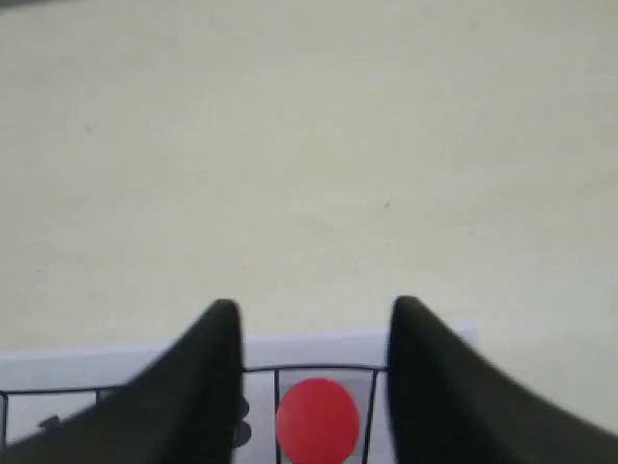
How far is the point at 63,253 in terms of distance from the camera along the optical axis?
0.283 metres

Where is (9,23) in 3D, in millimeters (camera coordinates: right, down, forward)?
(-186, -130, 316)

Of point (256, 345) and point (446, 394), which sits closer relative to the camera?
point (446, 394)

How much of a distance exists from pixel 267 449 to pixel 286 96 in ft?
0.622

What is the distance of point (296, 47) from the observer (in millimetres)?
302

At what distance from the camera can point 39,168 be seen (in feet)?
0.965

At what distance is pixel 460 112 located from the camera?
289mm

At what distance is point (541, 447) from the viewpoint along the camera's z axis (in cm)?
6.0

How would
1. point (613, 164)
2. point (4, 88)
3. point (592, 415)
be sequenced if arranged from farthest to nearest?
point (4, 88) → point (613, 164) → point (592, 415)

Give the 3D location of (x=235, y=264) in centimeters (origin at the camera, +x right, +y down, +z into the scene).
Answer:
(-4.0, 1.7, 27.7)

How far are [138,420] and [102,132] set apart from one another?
10.38 inches

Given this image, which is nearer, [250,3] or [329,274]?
[329,274]

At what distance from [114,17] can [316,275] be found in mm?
202

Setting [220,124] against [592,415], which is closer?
[592,415]

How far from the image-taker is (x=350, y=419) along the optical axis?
0.208m

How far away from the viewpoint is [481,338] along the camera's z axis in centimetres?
26.4

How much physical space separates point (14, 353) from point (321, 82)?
8.78 inches

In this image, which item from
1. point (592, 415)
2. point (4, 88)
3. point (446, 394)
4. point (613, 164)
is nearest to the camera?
point (446, 394)

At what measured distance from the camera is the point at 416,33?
299 millimetres

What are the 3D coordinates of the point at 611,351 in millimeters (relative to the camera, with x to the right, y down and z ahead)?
(149, 59, 260)

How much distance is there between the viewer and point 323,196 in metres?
0.283

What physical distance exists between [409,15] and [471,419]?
0.281 m

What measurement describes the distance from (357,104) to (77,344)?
0.658ft
